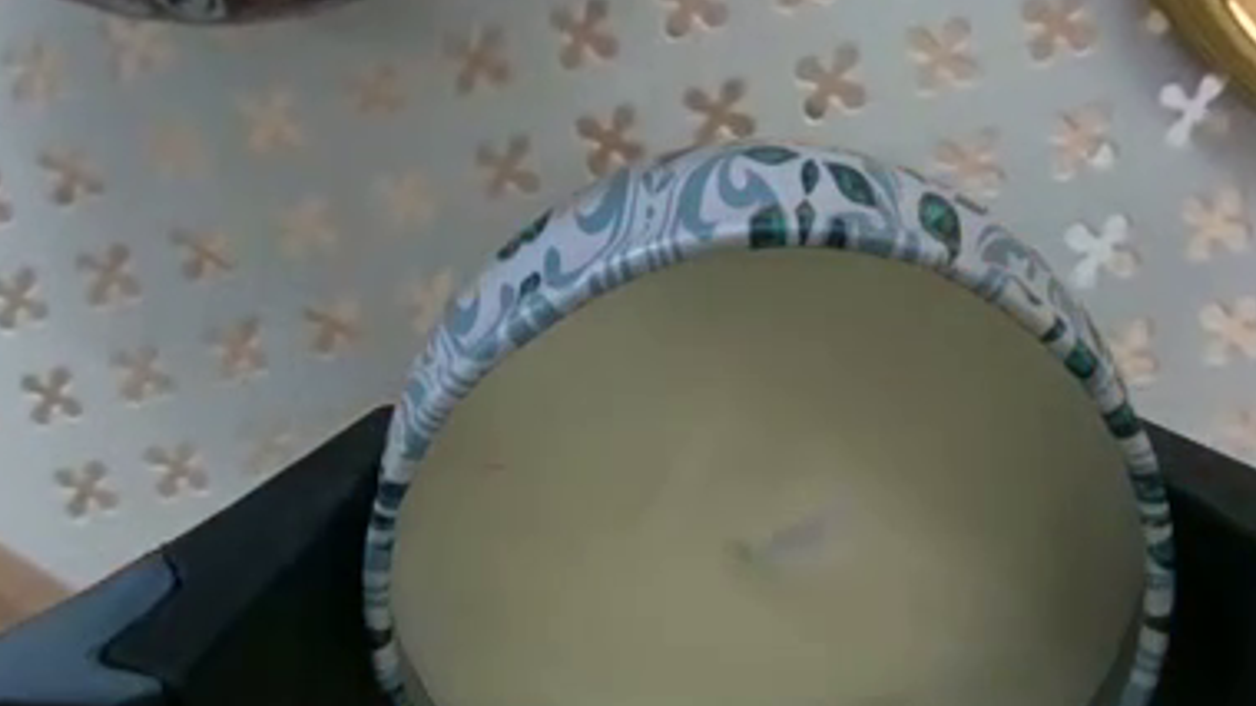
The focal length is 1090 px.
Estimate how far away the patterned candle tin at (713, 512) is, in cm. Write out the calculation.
Real span: about 5.8 cm
Edges: (372, 512), (1168, 512)
Span in pixels = 1168 - 372 = 796 px
Depth = focal length * real span / span in pixels = 1090 * 5.8 / 796 = 7.9 cm
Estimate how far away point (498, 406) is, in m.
0.080
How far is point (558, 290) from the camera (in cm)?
7.2
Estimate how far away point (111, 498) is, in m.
0.117
